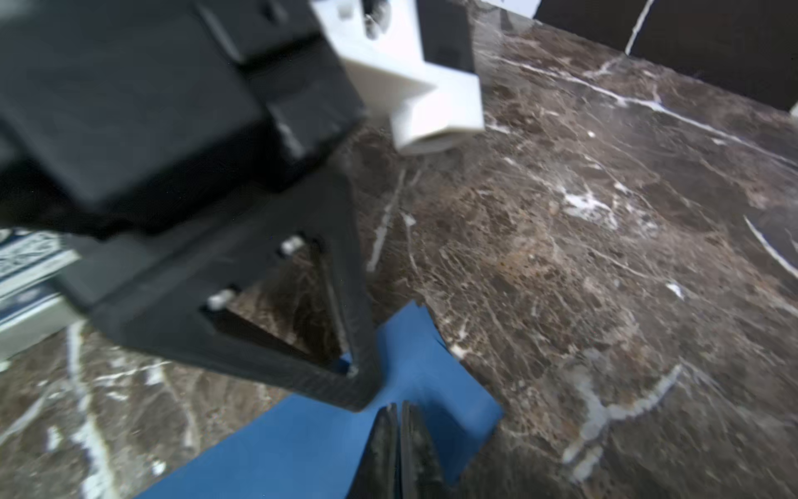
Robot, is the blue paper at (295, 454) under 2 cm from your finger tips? No
